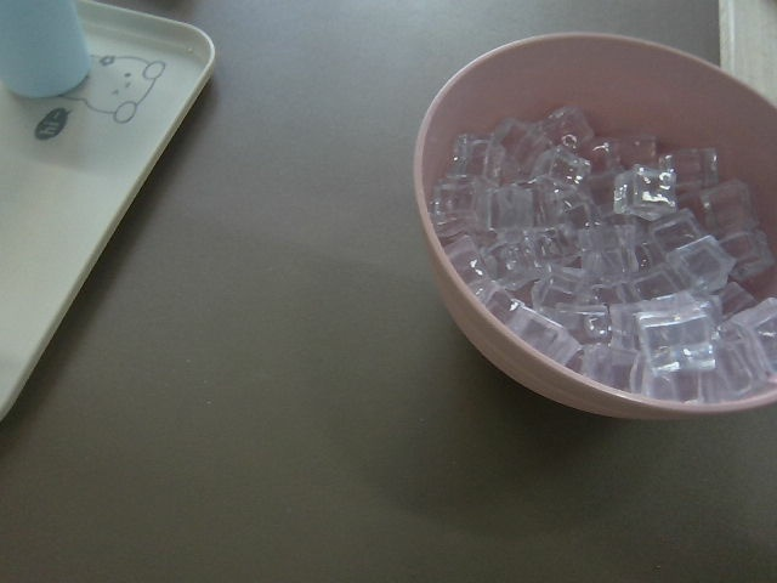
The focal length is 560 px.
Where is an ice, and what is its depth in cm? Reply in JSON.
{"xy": [644, 188], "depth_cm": 29.3}
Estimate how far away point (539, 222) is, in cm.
27.7
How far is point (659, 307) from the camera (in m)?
0.25
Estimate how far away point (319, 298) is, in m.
0.30
